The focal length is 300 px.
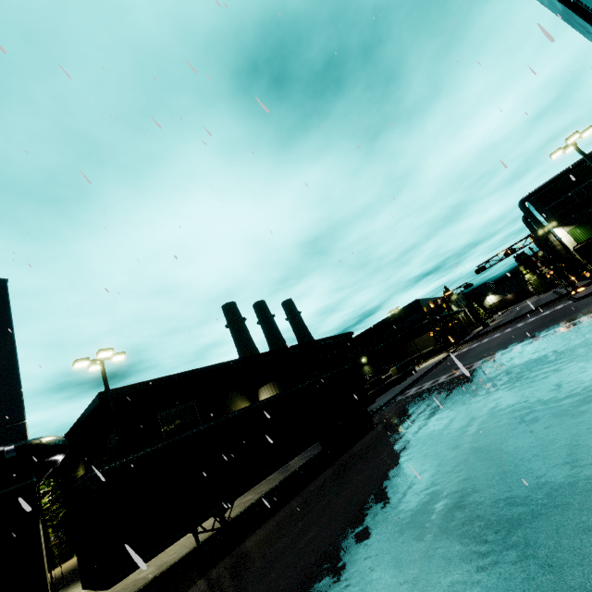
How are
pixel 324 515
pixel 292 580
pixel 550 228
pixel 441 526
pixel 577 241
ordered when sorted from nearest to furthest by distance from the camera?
1. pixel 441 526
2. pixel 292 580
3. pixel 324 515
4. pixel 577 241
5. pixel 550 228

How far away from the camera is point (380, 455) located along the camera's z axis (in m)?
11.9

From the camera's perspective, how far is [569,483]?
502cm

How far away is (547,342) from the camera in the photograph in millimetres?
17438

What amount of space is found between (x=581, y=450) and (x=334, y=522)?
5947 millimetres

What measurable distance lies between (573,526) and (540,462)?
2163mm

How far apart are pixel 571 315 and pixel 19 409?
35107 millimetres

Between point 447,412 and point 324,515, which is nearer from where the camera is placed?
point 324,515

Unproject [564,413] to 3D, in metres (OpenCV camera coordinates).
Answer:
(6.87, 3.01, 7.57)

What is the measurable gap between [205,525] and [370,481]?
29.1 ft

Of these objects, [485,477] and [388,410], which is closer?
[485,477]

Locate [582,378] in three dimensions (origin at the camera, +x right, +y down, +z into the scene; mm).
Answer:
(8984, 2598, 9289)

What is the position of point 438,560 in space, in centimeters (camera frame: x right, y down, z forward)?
(231, 426, 478)

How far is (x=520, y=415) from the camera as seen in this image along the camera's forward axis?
886 cm

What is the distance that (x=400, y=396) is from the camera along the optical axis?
26.0m

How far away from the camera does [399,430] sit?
47.2 ft

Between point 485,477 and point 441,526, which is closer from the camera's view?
point 441,526

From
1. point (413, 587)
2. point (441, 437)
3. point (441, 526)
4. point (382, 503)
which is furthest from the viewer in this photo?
point (441, 437)

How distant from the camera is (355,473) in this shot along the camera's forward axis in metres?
11.3

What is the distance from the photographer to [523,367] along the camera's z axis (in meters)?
14.4

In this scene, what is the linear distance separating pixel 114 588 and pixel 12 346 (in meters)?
11.3

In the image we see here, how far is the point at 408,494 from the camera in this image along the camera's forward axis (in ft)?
24.6

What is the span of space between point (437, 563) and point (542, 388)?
27.7 ft
